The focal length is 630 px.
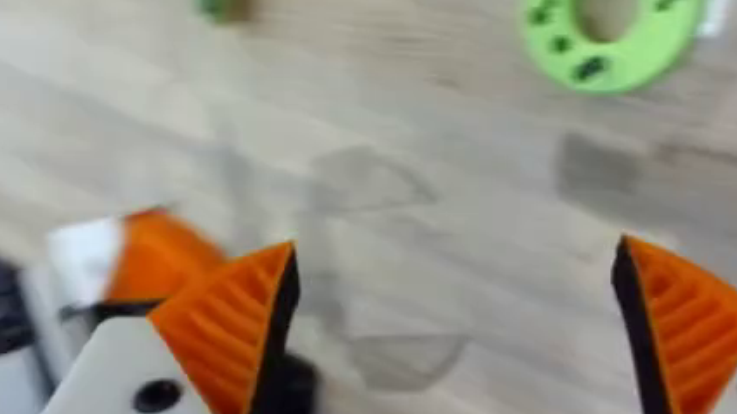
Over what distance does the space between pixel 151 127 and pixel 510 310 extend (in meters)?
0.343

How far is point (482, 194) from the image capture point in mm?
392

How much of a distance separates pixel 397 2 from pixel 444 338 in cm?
22.5

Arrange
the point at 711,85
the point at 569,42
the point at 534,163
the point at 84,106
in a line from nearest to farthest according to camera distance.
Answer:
1. the point at 711,85
2. the point at 569,42
3. the point at 534,163
4. the point at 84,106

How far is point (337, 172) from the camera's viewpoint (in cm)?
45.7

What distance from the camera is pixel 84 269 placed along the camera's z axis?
32.0cm

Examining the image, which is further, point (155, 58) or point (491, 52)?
point (155, 58)

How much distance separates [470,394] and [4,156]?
550 millimetres

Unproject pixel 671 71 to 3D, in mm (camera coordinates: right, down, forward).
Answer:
(155, -69, 310)

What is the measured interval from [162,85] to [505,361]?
1.148ft

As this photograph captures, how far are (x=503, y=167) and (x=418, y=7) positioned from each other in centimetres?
11.0

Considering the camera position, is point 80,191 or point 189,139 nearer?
point 189,139

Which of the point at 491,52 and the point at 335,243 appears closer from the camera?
the point at 491,52

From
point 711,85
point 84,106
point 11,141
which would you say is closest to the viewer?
point 711,85

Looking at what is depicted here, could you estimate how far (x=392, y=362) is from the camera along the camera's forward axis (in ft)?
1.547

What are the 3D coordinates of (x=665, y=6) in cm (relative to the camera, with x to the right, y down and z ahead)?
(14.0, -9.6, 28.9)

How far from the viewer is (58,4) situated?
1.950 feet

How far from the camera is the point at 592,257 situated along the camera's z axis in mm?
358

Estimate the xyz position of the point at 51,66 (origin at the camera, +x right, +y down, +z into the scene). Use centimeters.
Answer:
(-28.6, -12.8, 62.2)

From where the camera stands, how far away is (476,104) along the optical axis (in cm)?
38.0

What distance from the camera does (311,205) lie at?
0.478 m

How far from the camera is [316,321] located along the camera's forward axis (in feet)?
1.660

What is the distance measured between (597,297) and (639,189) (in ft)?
0.232
